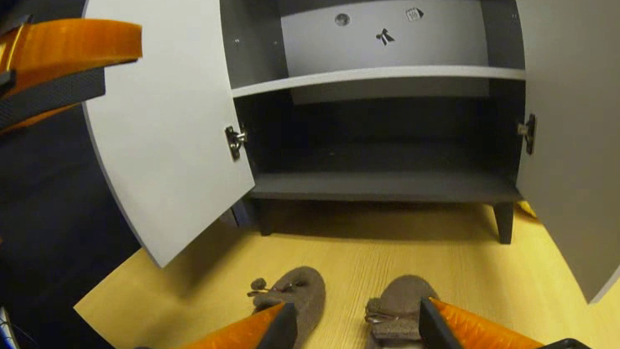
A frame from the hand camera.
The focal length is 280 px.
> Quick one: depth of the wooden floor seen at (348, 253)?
0.445 m or so.
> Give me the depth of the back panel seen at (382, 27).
0.522 m, roughly.
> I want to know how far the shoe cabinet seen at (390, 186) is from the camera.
0.408 m.
